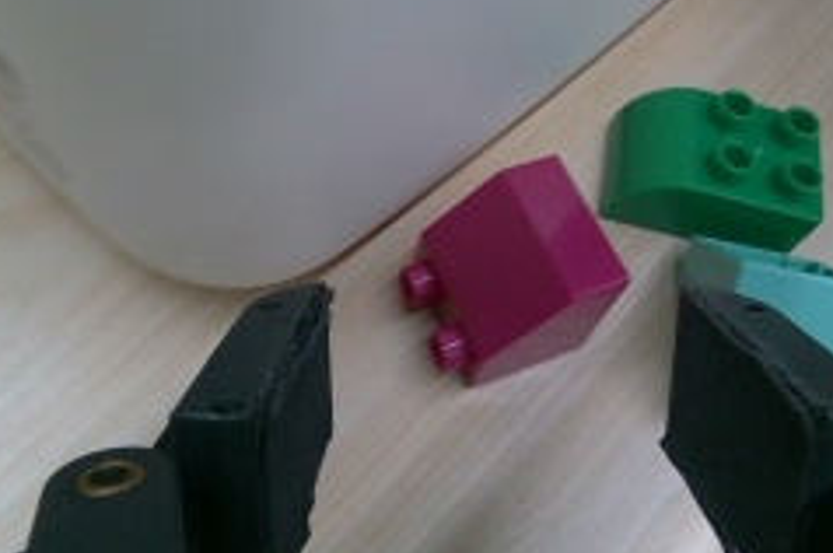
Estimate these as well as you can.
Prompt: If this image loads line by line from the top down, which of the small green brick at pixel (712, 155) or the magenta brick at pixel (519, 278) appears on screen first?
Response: The small green brick.

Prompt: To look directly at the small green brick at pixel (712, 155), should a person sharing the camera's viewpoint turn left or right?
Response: Right.

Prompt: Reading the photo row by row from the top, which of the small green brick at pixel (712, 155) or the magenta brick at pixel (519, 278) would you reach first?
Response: The small green brick.

